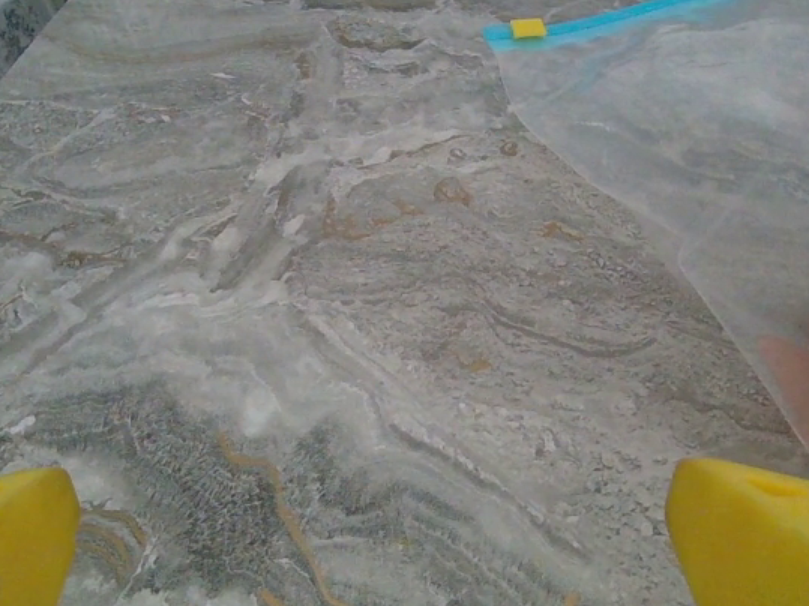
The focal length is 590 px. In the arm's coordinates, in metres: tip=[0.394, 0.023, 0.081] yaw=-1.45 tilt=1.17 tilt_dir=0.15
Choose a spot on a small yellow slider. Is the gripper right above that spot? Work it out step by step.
Small yellow slider: pixel (527, 27)
Spot straight below the gripper: (384, 597)
Offset right in the image ≈ 0.077 m
Offset up in the image ≈ 0.252 m
Image right, in the arm's axes = (cos(yaw), sin(yaw)) = (cos(-1.45), sin(-1.45)) = (0.121, -0.993)
Image up, in the arm's axes = (-sin(yaw), cos(yaw)) = (0.993, 0.121)
Move = offset right · image right + offset up · image up = 0.077 · (0.121, -0.993) + 0.252 · (0.993, 0.121) = (0.260, -0.046) m
Target = tip + move = (0.394, 0.023) + (0.260, -0.046) = (0.654, -0.023) m
Distance to move = √(0.260² + (-0.046)²) = 0.264 m
Lined up (within 0.02 m)? 0.264 ≥ 0.02, so no
